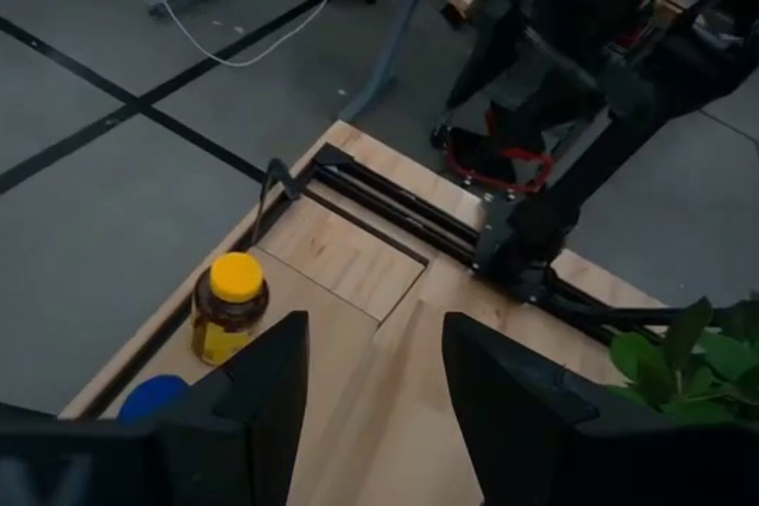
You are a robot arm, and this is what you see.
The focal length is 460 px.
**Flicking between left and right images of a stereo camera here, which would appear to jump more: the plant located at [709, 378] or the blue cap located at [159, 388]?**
The plant

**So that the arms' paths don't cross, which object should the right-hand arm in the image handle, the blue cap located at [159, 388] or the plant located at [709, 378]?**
The plant

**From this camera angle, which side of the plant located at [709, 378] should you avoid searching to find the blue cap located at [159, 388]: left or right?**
Right

